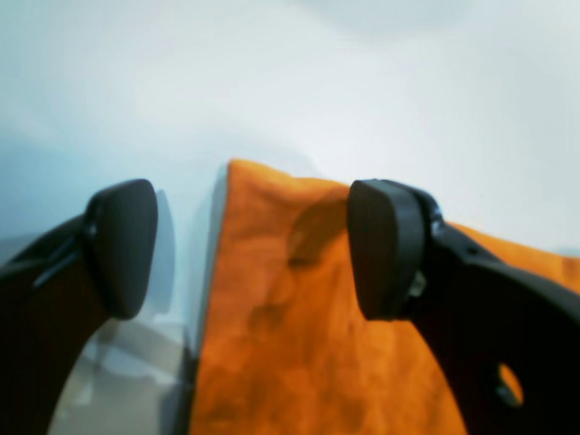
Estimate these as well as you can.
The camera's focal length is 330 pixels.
**Question:** I'd like to know the distance between the spot at (83, 281) and the point at (289, 314). A rough figure will do.
**Answer:** about 3 inches

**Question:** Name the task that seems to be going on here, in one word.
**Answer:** Folding

**Question:** is the spot at (540, 23) further away than 10 inches from cam
**Answer:** no

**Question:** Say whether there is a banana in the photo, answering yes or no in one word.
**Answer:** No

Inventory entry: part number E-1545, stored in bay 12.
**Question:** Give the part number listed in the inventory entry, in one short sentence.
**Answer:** The part number is E-1545.

**Question:** Estimate the distance from the camera to the spot at (83, 281). A rough figure will do.
**Answer:** about 3 inches

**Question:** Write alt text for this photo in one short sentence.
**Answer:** Two dark gripper fingers are positioned by the corner of an orange cloth on a pale surface.

